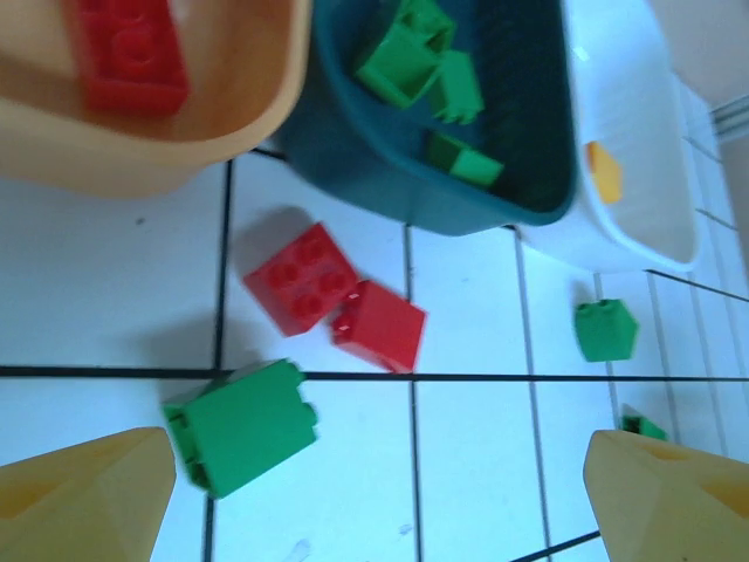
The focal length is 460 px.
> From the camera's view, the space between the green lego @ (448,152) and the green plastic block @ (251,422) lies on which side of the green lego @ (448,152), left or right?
left
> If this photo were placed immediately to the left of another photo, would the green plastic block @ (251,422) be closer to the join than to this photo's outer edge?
no
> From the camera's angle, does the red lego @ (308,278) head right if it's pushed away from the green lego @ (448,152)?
no
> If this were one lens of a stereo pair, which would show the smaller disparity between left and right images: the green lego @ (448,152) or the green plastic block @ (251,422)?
the green lego
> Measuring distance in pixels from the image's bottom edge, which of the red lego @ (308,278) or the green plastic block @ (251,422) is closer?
the green plastic block
